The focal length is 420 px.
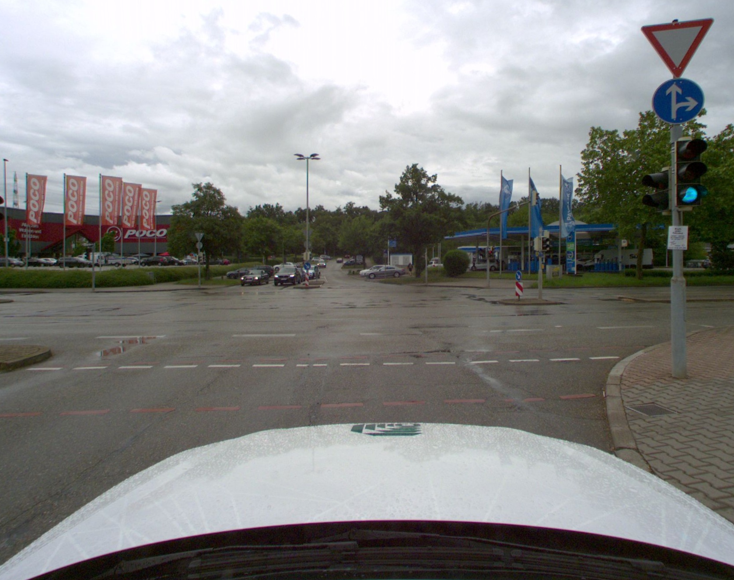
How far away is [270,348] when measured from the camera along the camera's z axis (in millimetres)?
8502

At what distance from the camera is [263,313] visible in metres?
15.3

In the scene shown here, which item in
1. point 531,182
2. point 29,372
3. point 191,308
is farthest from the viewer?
point 531,182

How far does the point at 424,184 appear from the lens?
40.9m

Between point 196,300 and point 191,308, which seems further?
point 196,300

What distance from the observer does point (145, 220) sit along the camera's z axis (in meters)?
41.4

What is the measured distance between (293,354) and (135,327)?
611cm

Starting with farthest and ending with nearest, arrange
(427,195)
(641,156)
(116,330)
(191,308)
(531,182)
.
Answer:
1. (427,195)
2. (531,182)
3. (641,156)
4. (191,308)
5. (116,330)

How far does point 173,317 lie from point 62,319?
3445mm

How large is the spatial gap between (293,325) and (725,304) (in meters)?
16.3

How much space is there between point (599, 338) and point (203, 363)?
7.94m

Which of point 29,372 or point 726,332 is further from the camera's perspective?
point 726,332

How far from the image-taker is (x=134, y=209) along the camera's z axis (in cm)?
3865

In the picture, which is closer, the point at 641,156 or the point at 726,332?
the point at 726,332

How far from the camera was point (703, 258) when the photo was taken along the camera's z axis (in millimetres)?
76714

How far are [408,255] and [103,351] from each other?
72.2 m

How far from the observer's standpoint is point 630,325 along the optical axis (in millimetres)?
10689

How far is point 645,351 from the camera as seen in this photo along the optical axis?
7.30 meters

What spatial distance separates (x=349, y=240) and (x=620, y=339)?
5823 centimetres

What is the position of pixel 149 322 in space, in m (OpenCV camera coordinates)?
(-6.42, 0.92, 12.86)

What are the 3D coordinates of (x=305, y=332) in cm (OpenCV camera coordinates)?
(-149, 100, 1047)

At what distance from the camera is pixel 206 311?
16.4 metres

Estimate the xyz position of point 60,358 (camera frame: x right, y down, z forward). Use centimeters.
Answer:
(-548, 118, 785)
